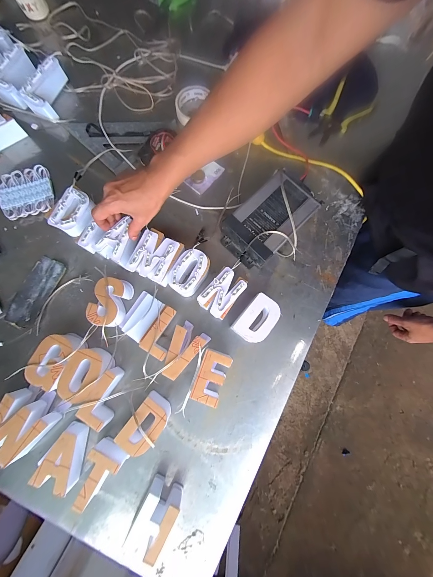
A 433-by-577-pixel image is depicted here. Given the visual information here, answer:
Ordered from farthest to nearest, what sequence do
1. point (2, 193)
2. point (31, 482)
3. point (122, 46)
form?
point (122, 46) → point (2, 193) → point (31, 482)

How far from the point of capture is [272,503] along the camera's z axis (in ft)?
3.527

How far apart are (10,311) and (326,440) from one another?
4.444 feet

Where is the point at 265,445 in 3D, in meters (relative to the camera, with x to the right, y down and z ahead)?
(0.087, 0.280, 0.420)

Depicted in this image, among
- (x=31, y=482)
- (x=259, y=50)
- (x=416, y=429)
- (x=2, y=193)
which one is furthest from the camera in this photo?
(x=416, y=429)

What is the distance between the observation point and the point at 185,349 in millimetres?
402

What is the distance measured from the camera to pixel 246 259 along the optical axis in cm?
47.6

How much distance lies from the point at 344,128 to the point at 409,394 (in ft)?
4.372

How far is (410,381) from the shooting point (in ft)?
4.050

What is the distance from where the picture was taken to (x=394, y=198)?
1.289ft

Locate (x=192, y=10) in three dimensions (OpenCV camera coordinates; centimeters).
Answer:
(-6.0, -70.6, 59.8)

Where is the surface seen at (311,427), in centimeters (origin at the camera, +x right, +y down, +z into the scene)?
(46.4, 67.9, 114.8)

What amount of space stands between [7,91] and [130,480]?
2.649 feet

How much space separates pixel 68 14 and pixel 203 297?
809mm

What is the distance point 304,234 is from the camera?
0.493 meters

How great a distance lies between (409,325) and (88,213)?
28.75 inches

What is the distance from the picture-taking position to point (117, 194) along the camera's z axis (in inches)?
13.98

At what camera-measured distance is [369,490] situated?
119.5 cm

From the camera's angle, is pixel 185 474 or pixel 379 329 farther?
pixel 379 329

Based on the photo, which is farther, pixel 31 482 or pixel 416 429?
pixel 416 429

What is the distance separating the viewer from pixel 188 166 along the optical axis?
1.115 ft

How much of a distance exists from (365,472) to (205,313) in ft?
4.420
